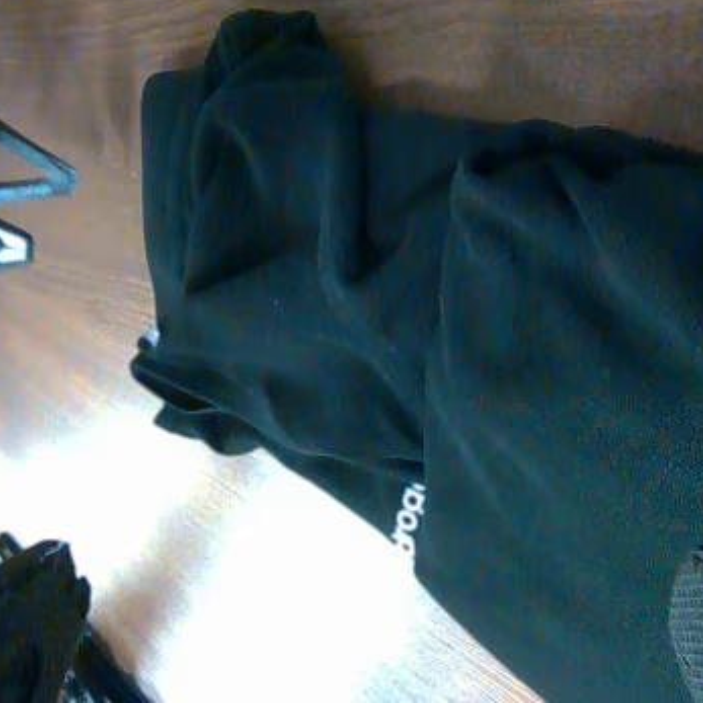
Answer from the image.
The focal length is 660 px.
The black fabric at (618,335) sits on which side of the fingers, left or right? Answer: right
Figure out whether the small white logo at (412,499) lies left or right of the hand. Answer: right
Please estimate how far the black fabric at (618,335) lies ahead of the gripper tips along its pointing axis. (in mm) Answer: 78 mm
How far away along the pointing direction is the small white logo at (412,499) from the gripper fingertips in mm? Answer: 126 mm
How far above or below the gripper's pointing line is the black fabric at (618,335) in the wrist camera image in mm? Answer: up by 3 mm
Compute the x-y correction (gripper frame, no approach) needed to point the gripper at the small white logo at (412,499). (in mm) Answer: right by 12 mm; down by 86 mm
